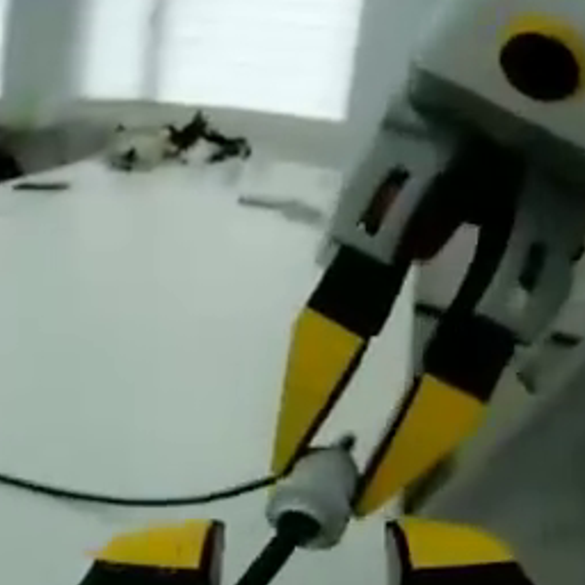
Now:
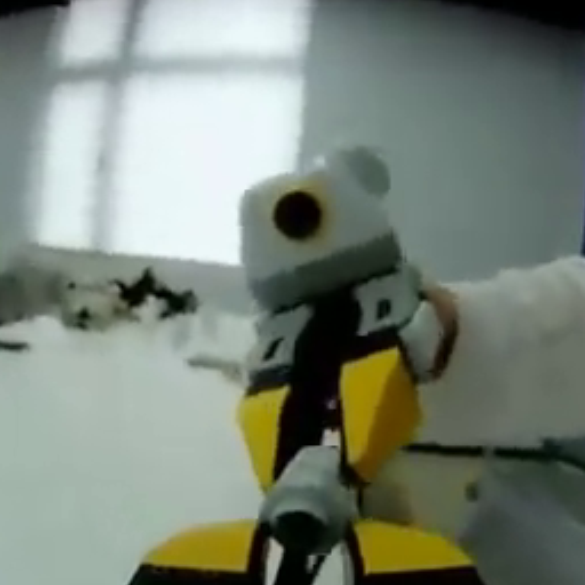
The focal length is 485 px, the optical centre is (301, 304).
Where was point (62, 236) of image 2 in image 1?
[111, 89]
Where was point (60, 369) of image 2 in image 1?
[99, 208]
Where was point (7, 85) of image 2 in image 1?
out of view
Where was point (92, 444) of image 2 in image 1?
[132, 276]
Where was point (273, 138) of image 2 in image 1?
out of view
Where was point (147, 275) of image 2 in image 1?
[198, 119]
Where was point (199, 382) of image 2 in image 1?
[251, 220]
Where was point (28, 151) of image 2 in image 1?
[75, 8]
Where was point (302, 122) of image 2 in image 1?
out of view
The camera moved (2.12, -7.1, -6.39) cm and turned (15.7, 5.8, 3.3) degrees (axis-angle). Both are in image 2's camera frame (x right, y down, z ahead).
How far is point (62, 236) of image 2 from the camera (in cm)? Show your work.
Match in image 1: (111, 89)
Lens distortion: too large to triangulate
Estimated depth ≈ 258.3 cm
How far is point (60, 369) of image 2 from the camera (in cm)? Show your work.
Match in image 1: (99, 208)
Lens distortion: too large to triangulate
Estimated depth ≈ 112.3 cm
